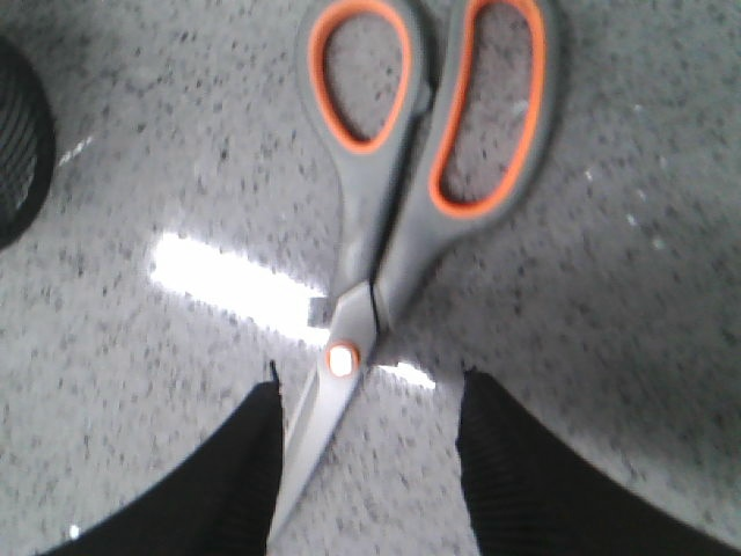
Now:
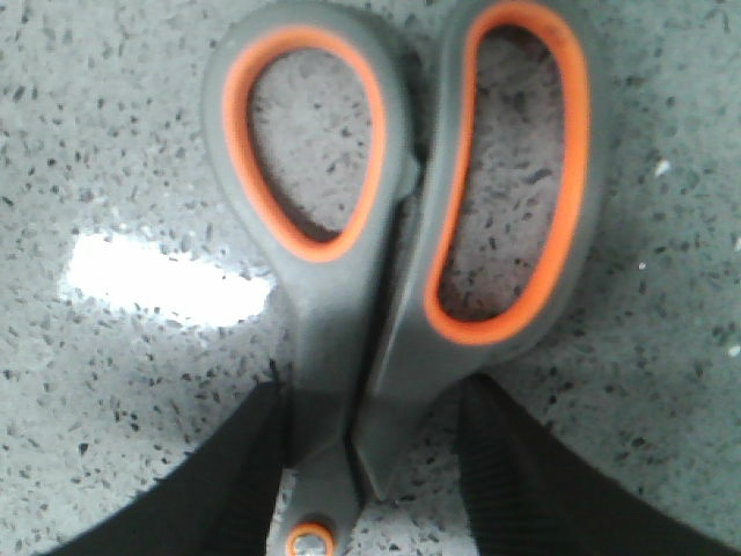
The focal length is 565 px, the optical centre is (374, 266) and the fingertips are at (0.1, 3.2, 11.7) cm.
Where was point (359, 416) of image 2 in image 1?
[381, 266]
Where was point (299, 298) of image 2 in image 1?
[346, 179]
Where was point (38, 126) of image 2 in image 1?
[193, 58]
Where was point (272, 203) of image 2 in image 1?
[335, 115]
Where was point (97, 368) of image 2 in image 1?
[213, 228]
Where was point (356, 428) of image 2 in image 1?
[378, 275]
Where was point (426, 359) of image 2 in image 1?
[427, 226]
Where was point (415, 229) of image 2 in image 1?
[426, 135]
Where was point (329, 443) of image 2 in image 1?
[359, 286]
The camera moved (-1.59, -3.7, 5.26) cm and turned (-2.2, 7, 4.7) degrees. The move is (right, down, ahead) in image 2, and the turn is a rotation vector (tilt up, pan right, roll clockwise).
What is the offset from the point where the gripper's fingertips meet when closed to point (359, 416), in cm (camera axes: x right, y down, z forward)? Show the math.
Match in image 1: (381, 266)
Lens distortion: small
Corrected for the turn = (381, 266) rotated by (2.2, -7, -4.7) degrees = (311, 246)
Shift in y = 246 - 416 = -170 px
Pixels from centre = 246 - 266 = -20 px
Depth = (focal length · move down - pixels from centre · move ahead) / shift = (565 · (-3.7) - (-20) · 5.26) / (-170) = (-2090.5 - (-105.2)) / (-170) = -1985.3 / (-170) = 11.7 cm
Right of the camera = (x - centre x) · depth / focal length = (359 - 374) · 11.7 / 565 = -0.3 cm
Down from the camera = (y - centre y) · depth / focal length = (416 - 266) · 11.7 / 565 = 3.1 cm
From the fingertips = (right, down, depth) - fingertips = (-0.3, 3.1, 11.7) - (0.1, 3.2, 11.7) = (-0.4, -0.1, 0.0) cm
Would the fingertips close on that exact spot? yes
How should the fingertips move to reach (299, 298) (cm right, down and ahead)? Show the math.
Match in image 1: (346, 179)
Lens distortion: small
Corrected for the turn = (346, 179) rotated by (2.2, -7, -4.7) degrees = (268, 161)
Shift in y = 161 - 298 = -137 px
Pixels from centre = 161 - 266 = -105 px
Depth = (focal length · move down - pixels from centre · move ahead) / shift = (565 · (-3.7) - (-105) · 5.26) / (-137) = (-2090.5 - (-552.3)) / (-137) = -1538.2 / (-137) = 11.2 cm
Right of the camera = (x - centre x) · depth / focal length = (299 - 374) · 11.2 / 565 = -1.5 cm
Down from the camera = (y - centre y) · depth / focal length = (298 - 266) · 11.2 / 565 = 0.6 cm
From the fingertips = (right, down, depth) - fingertips = (-1.5, 0.6, 11.2) - (0.1, 3.2, 11.7) = (-1.6, -2.6, -0.5) cm
Would the fingertips close on that exact spot? no
